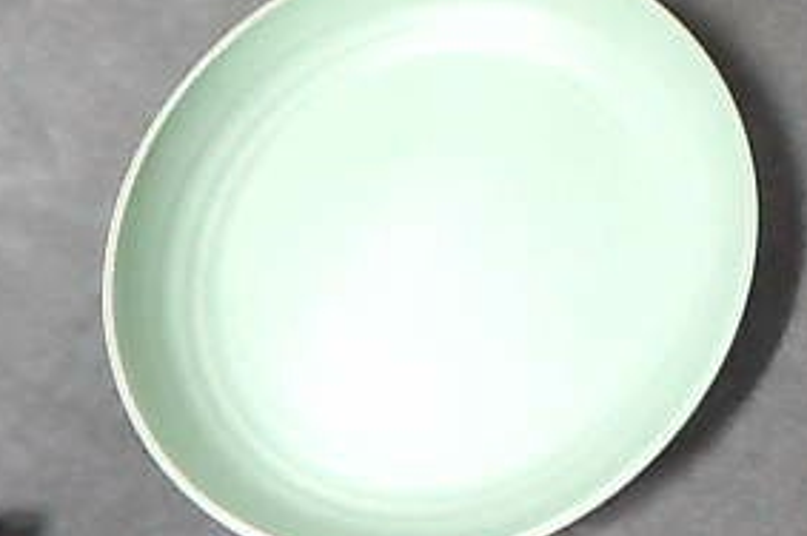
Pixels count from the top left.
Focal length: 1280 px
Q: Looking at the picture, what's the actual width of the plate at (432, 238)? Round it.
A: ~8 in
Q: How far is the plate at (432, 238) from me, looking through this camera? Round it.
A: ~16 in
